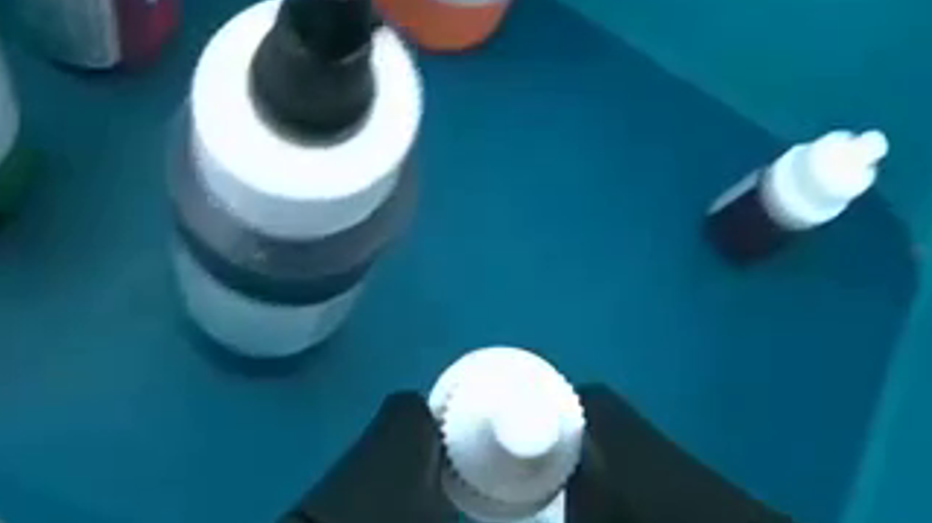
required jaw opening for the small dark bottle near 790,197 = 18 millimetres.
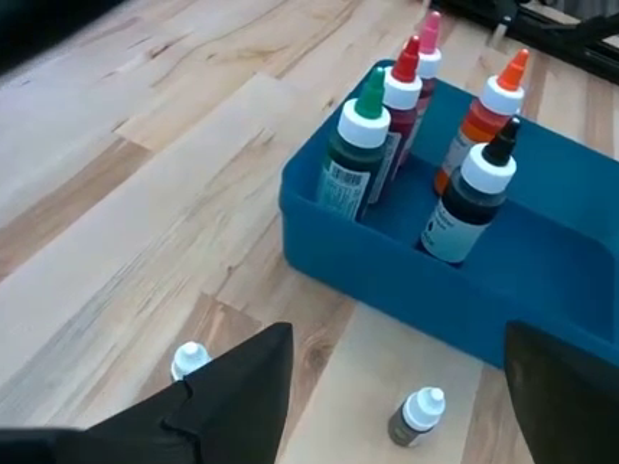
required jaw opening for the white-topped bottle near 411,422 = 19 millimetres.
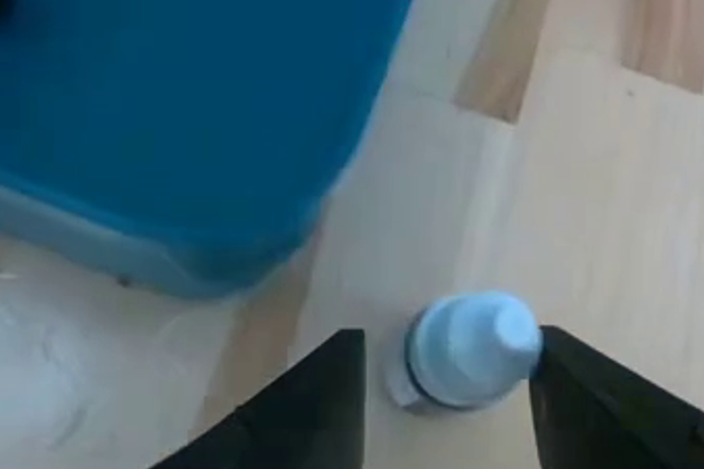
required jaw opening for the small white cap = 18 millimetres.
